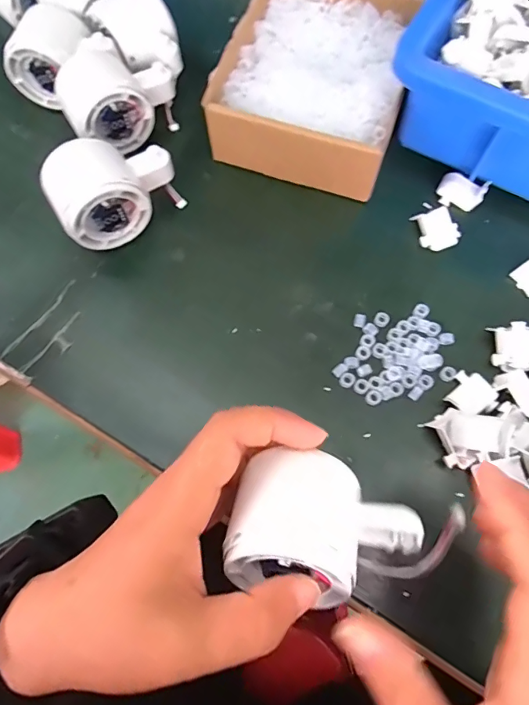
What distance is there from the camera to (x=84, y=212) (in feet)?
0.95

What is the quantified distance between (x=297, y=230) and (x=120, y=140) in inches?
6.08

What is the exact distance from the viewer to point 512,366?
0.969ft

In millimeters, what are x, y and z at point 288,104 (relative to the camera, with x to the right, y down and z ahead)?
(18, -185, 334)

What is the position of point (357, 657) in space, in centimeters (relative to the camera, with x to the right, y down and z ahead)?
(3.6, 11.7, 18.2)

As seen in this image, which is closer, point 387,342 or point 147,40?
point 387,342

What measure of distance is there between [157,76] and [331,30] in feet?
0.49

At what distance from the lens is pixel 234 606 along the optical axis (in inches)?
7.13

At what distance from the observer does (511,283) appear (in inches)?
12.91

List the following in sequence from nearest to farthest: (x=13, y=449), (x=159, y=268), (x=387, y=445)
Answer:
1. (x=387, y=445)
2. (x=159, y=268)
3. (x=13, y=449)

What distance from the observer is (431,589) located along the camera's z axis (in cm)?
25.5

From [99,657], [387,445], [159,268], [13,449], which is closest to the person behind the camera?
[99,657]

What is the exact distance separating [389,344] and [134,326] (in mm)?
174

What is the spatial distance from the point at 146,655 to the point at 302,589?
63mm

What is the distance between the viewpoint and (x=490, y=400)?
0.946 feet

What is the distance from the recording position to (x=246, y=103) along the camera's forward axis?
0.34 metres

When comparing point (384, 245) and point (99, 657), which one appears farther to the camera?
point (384, 245)

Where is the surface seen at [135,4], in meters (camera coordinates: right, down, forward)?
(-0.101, -0.271, 0.348)

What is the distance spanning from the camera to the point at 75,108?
352mm

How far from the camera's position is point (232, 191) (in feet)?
1.17

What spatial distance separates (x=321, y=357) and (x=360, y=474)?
7.8 centimetres

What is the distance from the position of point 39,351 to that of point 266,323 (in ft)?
0.49

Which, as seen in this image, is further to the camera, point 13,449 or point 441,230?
point 13,449
